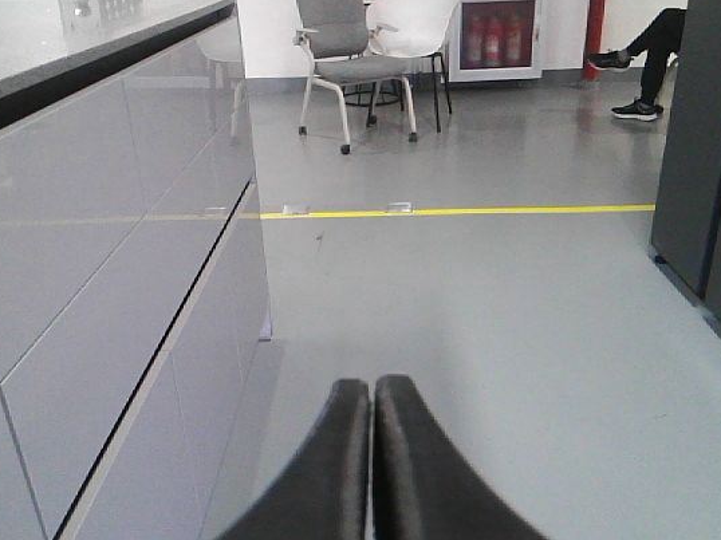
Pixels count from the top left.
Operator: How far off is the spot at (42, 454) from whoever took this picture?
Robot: 60.7cm
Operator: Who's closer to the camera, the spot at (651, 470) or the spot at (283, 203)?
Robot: The spot at (651, 470)
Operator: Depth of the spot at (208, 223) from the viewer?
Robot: 116.1cm
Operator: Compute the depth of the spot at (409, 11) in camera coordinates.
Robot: 368.1cm
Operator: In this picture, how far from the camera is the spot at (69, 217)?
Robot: 66.6cm
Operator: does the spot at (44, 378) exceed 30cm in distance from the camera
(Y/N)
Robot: Y
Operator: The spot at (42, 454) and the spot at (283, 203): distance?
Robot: 222.7cm
